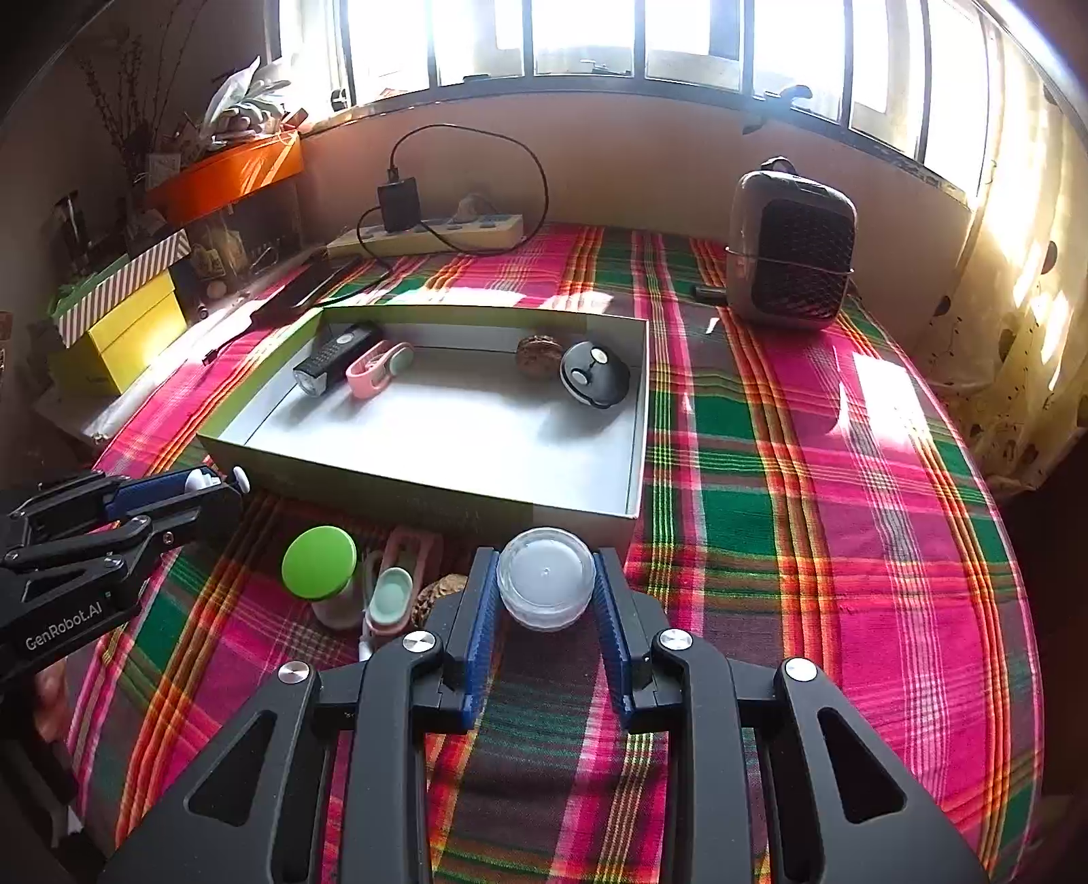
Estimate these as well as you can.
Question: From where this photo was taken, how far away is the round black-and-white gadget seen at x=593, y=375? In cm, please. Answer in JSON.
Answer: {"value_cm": 22.7}

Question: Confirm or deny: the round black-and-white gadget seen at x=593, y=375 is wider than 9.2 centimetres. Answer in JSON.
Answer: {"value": false}

